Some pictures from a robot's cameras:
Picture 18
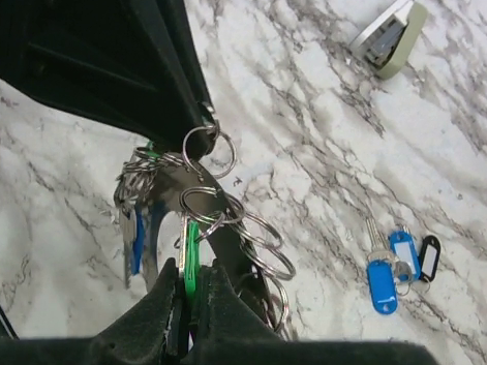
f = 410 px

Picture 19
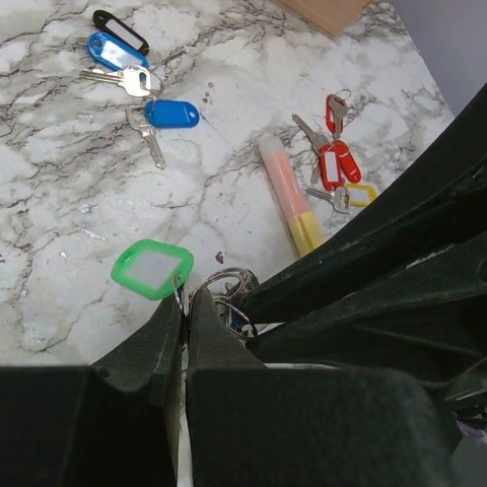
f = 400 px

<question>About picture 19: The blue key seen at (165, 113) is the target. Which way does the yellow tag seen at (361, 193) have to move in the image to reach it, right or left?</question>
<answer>left</answer>
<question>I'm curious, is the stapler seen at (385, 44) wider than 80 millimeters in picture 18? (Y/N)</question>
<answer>N</answer>
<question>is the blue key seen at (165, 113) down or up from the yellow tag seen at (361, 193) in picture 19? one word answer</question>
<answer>up</answer>
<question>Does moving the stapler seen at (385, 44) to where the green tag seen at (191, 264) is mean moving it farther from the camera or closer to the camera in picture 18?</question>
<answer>closer</answer>
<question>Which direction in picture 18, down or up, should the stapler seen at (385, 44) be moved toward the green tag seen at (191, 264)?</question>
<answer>down</answer>
